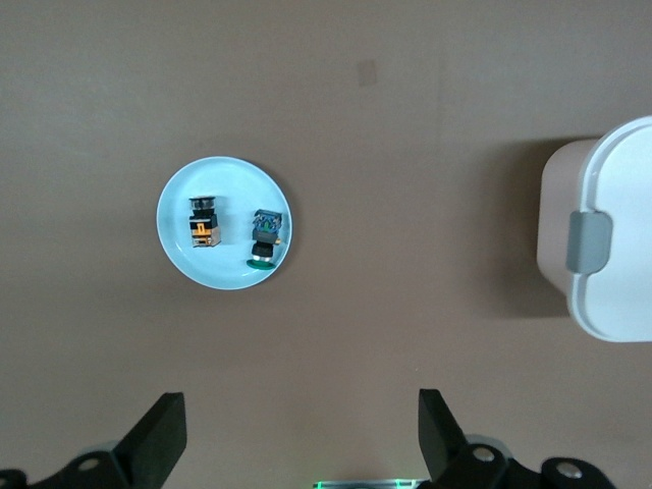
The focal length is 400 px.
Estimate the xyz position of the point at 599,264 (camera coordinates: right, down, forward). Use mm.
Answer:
(278, 16, 403)

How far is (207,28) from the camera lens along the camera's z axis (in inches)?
19.21

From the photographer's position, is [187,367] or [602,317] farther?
[187,367]

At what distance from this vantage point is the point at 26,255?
22.45 inches

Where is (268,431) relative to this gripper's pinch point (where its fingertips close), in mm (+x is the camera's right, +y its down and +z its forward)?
(-89, 237, 479)

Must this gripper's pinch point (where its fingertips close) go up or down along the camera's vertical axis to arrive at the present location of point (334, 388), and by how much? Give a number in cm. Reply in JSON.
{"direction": "down", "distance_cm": 15.8}

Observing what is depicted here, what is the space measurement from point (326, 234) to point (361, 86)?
0.201 m

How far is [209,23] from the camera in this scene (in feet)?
1.598

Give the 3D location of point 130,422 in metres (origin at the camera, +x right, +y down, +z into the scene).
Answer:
(-0.326, 0.285, 0.644)

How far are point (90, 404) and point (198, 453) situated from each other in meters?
0.193

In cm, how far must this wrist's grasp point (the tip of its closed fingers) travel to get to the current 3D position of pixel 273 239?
37.7

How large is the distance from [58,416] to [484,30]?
0.853 metres

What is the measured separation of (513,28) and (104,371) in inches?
29.91

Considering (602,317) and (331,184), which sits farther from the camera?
(331,184)

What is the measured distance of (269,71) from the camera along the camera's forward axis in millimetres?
500

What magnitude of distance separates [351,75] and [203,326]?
16.30 inches

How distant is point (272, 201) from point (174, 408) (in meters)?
0.421

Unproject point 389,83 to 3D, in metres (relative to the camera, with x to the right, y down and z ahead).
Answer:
(0.077, -0.212, 0.502)

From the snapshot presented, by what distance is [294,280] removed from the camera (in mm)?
574

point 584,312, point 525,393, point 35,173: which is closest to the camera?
point 584,312

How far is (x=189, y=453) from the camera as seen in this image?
2.161ft

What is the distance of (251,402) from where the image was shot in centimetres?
63.0

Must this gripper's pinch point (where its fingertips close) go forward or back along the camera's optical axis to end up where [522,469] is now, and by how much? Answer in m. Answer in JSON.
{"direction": "back", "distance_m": 0.058}

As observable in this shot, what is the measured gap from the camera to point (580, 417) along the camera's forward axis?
627 millimetres

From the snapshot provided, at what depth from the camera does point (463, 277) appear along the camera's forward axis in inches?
22.40

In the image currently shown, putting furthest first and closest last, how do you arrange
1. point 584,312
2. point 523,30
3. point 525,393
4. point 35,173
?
point 525,393, point 35,173, point 523,30, point 584,312

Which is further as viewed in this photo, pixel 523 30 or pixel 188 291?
pixel 188 291
